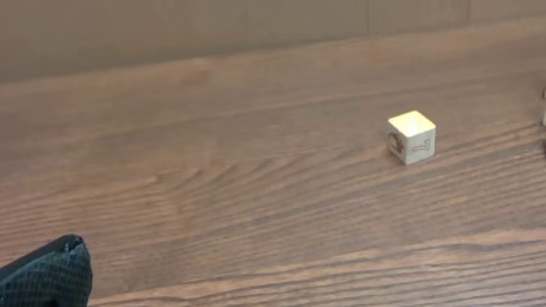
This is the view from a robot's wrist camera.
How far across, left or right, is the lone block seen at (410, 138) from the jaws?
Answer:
right 7.7 centimeters
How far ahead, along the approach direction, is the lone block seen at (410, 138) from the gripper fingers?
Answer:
24.6 centimeters
